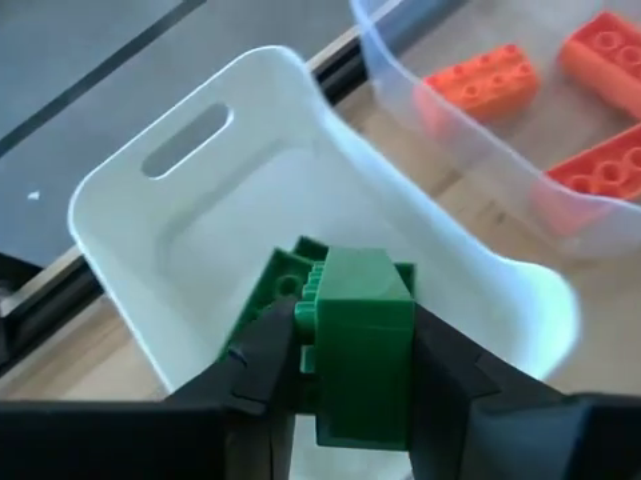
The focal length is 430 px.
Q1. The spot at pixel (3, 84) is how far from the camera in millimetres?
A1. 1434 mm

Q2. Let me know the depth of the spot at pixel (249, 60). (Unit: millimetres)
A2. 220 mm

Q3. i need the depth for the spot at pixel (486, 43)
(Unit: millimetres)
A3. 297 mm

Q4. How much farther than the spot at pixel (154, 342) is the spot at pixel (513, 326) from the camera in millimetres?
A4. 33 mm

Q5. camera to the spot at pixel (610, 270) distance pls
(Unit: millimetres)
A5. 232 mm

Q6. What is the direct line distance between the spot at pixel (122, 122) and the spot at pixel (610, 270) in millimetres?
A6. 1346 mm

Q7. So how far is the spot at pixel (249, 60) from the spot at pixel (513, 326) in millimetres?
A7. 190 mm

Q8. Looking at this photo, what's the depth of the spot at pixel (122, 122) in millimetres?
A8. 1284 mm

